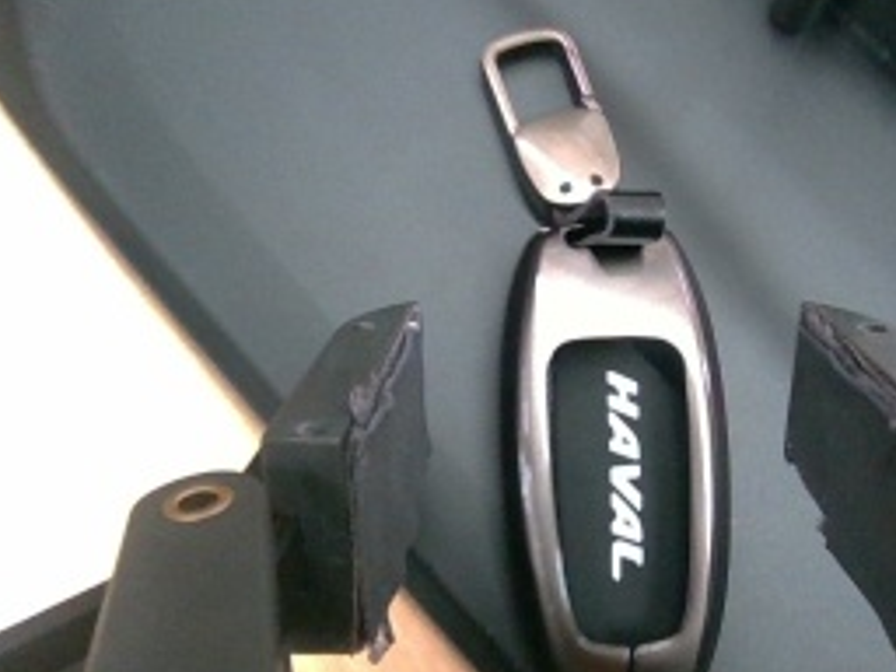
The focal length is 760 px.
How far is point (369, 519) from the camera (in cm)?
7.5
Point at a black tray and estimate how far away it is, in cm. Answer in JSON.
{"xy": [222, 47], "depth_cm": 16.8}
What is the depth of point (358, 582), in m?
0.072
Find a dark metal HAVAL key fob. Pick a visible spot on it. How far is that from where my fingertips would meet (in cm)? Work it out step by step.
Where the fingertips would meet: at (605, 362), depth: about 11.2 cm
Dark metal HAVAL key fob: at (614, 379), depth: about 14.1 cm
Forward = object depth - fingertip depth = 14.1 - 11.2 = 2.9 cm
Right of the fingertips: about 0.4 cm
Down from the fingertips: about 0.5 cm
Straight-line distance = sqrt(forward^2 + right^2 + down^2) = sqrt(2.9^2 + 0.4^2 + 0.5^2) = 3.0 cm
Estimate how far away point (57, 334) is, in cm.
15.1
